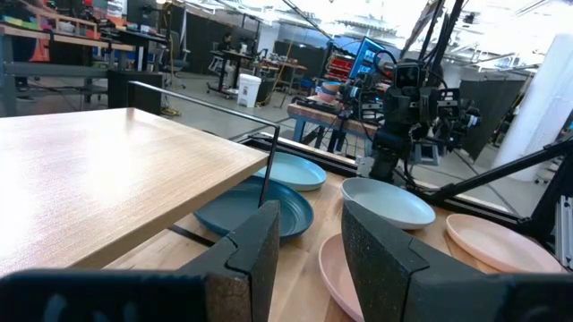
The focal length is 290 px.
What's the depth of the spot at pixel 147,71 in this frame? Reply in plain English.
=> The spot at pixel 147,71 lies at roughly 3985 millimeters from the camera.
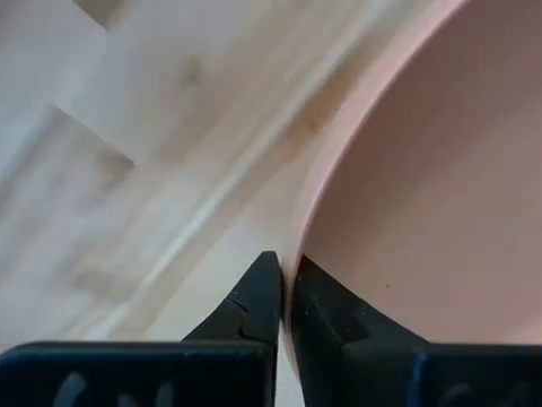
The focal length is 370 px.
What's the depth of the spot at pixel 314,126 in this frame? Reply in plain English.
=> The spot at pixel 314,126 lies at roughly 190 millimeters from the camera.
